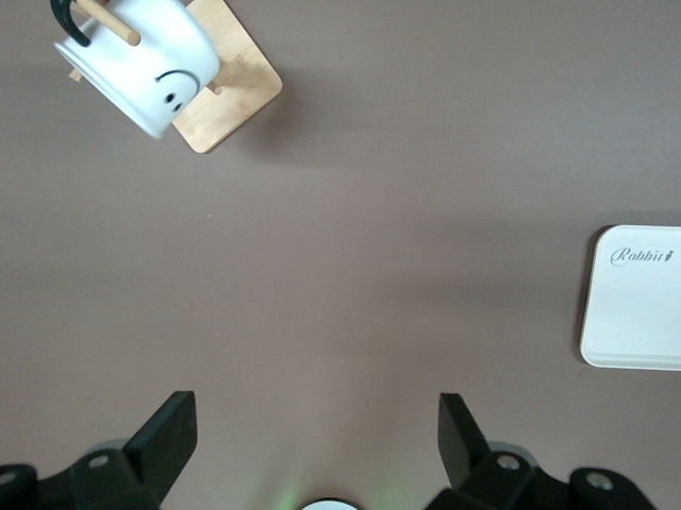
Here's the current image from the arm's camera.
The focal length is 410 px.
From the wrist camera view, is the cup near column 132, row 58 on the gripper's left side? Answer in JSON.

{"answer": true}

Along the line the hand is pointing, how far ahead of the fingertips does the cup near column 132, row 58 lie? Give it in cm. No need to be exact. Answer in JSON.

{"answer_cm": 15}

